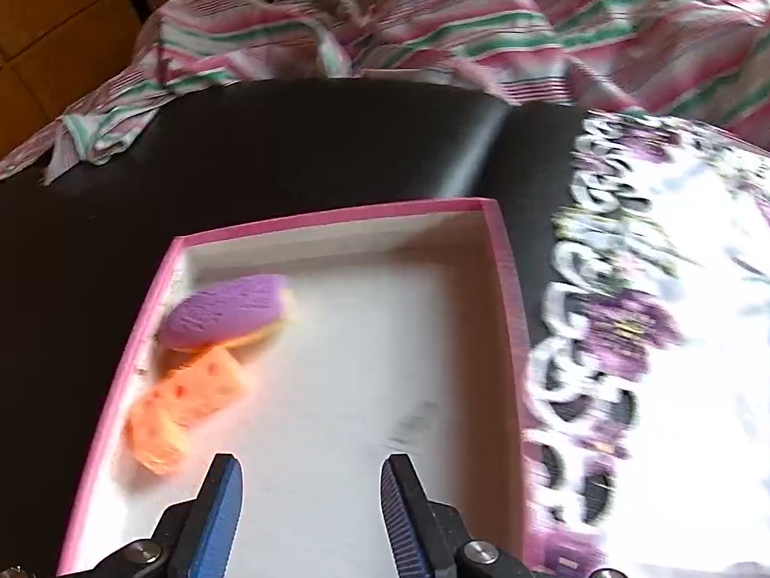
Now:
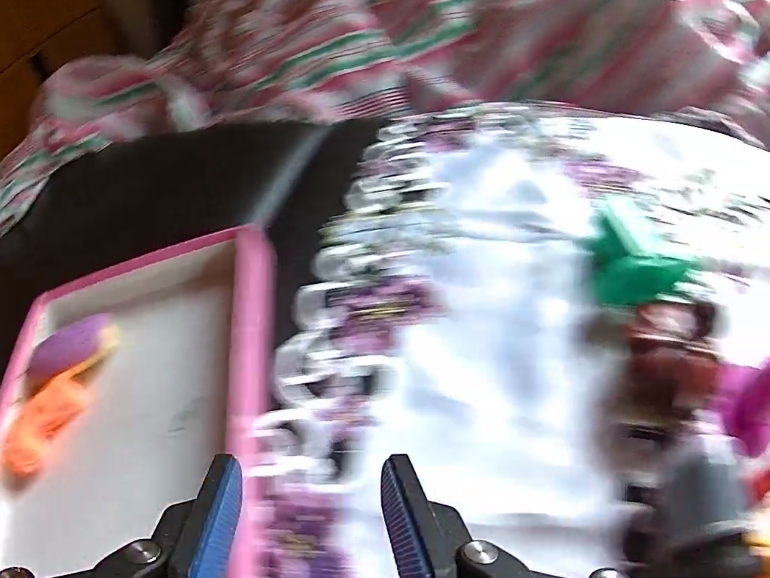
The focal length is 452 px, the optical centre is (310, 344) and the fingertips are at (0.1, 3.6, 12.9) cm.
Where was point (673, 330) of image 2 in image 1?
out of view
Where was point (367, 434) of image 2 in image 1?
[622, 468]
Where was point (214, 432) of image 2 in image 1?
[456, 449]
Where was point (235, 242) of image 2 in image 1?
[482, 214]
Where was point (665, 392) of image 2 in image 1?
out of view
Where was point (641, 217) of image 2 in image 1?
out of view
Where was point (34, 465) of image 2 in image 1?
[168, 462]
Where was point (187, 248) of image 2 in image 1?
[403, 211]
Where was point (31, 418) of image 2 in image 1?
[166, 399]
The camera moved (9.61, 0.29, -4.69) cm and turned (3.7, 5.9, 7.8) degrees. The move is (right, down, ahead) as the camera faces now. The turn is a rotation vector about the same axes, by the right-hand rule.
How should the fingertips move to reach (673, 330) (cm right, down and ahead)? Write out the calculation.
Same point in image 1: out of view, so can't triangulate
Estimated depth ≈ 16.3 cm
Right of the camera ≈ 17.2 cm
Down from the camera ≈ -0.7 cm
From the fingertips = (right, down, depth) - fingertips = (17.2, -0.7, 16.3) - (0.1, 3.6, 12.9) = (17.1, -4.3, 3.4) cm
Between the fingers? no
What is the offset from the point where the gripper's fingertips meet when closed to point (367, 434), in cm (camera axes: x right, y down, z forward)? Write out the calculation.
Same point in image 1: (622, 468)
Lens distortion: too large to triangulate
Estimated depth ≈ 21.1 cm
Right of the camera = (x - centre x) * depth / focal length = (367 - 310) * 21.1 / 452 = 2.7 cm
Down from the camera = (y - centre y) * depth / focal length = (434 - 344) * 21.1 / 452 = 4.2 cm
From the fingertips = (right, down, depth) - fingertips = (2.7, 4.2, 21.1) - (0.1, 3.6, 12.9) = (2.6, 0.6, 8.2) cm
Between the fingers? no
